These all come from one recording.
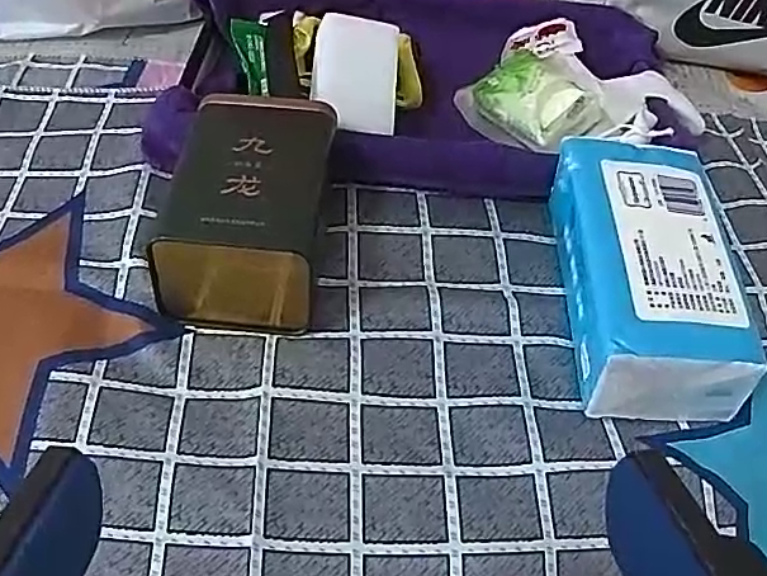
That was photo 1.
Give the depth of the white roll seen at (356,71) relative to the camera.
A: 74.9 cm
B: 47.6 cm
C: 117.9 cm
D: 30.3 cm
B
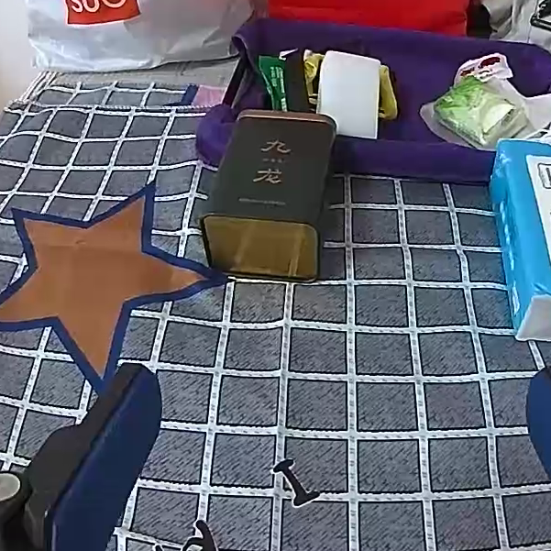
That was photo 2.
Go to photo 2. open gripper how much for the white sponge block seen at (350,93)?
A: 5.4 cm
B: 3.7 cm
A
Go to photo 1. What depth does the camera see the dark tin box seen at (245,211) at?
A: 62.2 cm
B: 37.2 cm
B
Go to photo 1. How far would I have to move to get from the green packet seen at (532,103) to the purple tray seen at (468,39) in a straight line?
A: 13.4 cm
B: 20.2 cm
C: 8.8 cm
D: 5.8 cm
A
